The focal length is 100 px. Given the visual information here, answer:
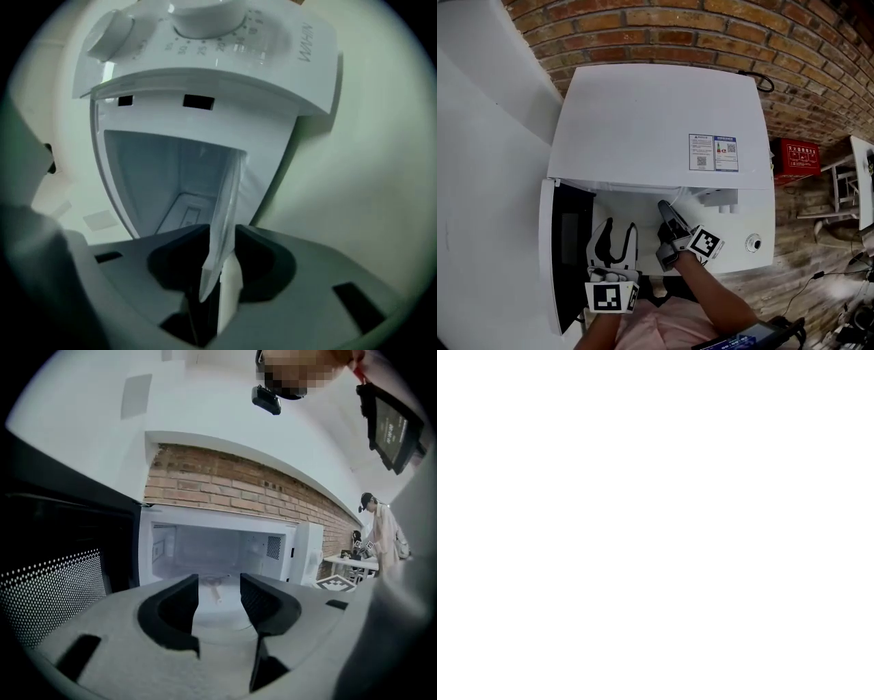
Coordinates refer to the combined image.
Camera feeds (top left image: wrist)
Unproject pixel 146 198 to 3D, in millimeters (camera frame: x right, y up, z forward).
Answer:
(-172, -57, 205)

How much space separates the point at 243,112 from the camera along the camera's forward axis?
66mm

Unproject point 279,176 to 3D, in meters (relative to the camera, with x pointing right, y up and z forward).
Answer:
(0.068, -0.003, 0.108)

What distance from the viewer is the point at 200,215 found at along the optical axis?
373 millimetres

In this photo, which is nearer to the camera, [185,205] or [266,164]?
[266,164]

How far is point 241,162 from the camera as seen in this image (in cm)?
10.7

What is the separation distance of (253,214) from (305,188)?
6.4cm

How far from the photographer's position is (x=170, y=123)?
0.074 m

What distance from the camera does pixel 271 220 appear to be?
0.108 metres

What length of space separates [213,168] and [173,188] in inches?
6.45

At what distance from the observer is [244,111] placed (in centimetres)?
6.6

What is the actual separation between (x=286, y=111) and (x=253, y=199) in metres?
0.084

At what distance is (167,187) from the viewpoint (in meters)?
0.311

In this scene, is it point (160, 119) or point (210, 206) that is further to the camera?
point (210, 206)

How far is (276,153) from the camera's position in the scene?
7.8cm

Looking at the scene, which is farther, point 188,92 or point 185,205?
point 185,205

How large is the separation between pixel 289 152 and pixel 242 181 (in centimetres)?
6.1
